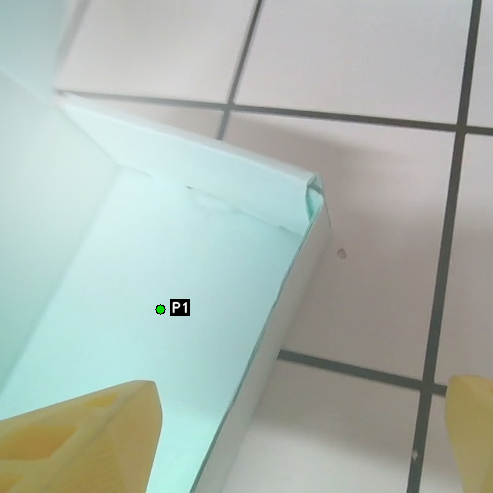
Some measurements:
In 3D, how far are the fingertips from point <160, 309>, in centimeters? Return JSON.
{"result_cm": 8.9}

